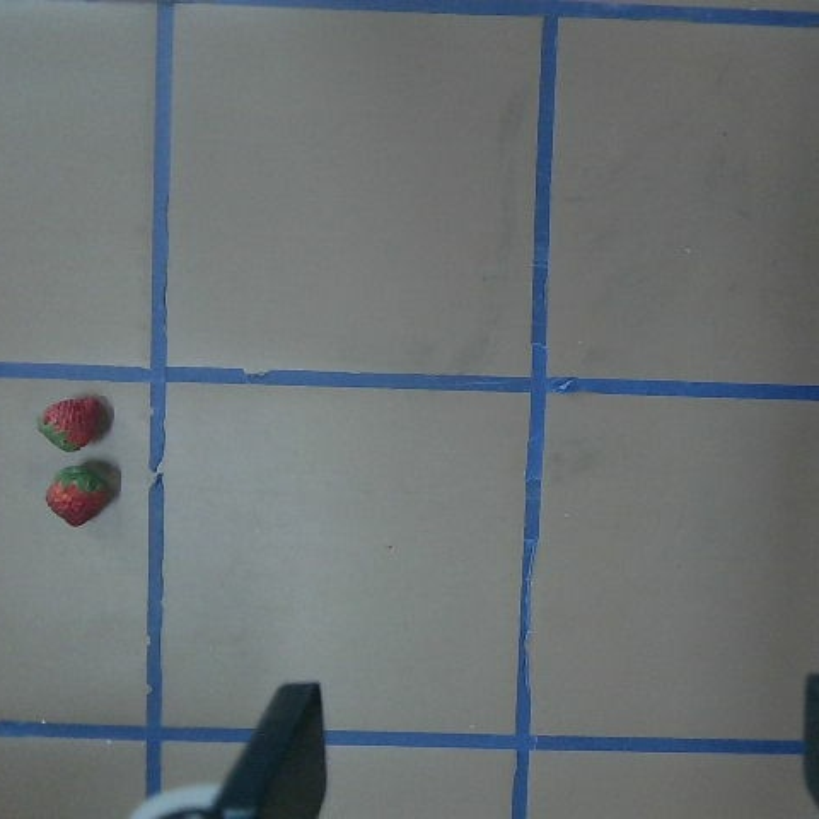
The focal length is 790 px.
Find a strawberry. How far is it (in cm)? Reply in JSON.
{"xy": [74, 422], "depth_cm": 48.0}
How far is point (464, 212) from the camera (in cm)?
50.4
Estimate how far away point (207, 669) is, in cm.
51.6
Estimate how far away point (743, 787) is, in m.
0.531
